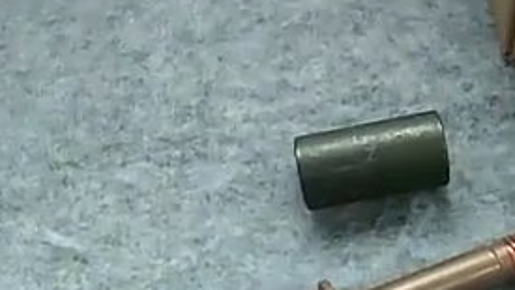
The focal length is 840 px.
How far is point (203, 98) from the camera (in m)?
0.229
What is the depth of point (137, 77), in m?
0.237
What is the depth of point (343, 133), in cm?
19.8
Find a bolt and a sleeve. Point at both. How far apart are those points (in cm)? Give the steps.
Bolt: pixel (467, 277), depth ≈ 18.4 cm
Sleeve: pixel (371, 159), depth ≈ 19.4 cm
Offset across the image ≈ 3.3 cm
Depth offset = 19.4 − 18.4 = 1.0 cm
Straight-line distance = √(offset across the image² + depth offset²) = √(3.3² + 1.0²) = 3.4 cm
